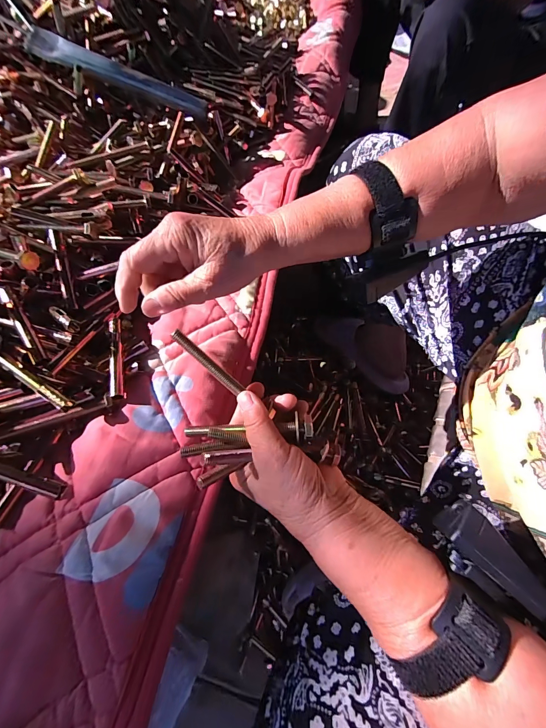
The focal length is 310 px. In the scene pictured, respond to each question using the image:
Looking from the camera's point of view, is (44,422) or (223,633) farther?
(223,633)

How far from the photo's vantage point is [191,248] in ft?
0.673

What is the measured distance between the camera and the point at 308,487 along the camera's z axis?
0.217 m

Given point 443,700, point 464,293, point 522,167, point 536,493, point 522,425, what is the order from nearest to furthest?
point 443,700
point 522,167
point 536,493
point 522,425
point 464,293

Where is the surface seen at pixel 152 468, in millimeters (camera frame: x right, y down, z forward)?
(-103, 88, 258)

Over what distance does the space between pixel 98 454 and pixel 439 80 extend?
0.774 metres

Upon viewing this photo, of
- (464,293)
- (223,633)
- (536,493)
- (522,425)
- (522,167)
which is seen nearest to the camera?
(522,167)

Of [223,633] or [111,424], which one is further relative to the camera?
[223,633]

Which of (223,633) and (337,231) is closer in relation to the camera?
(337,231)

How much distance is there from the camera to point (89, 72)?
36.5cm

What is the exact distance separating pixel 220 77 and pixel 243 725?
1037 mm

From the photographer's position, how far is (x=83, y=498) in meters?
0.241

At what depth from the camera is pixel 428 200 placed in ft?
0.761

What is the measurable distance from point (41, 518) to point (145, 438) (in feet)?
0.306

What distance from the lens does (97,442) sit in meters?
0.258

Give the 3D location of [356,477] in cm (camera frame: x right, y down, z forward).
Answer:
(15.2, 20.7, 57.1)

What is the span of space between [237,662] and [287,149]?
84.9cm

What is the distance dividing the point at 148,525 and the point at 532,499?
295 millimetres

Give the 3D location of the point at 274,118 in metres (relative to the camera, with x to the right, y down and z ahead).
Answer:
(0.002, -0.398, 0.482)

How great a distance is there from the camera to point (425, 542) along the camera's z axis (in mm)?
297

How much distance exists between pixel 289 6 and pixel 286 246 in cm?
79.0

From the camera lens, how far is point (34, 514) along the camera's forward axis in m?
0.240

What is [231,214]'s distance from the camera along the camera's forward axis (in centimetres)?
40.1
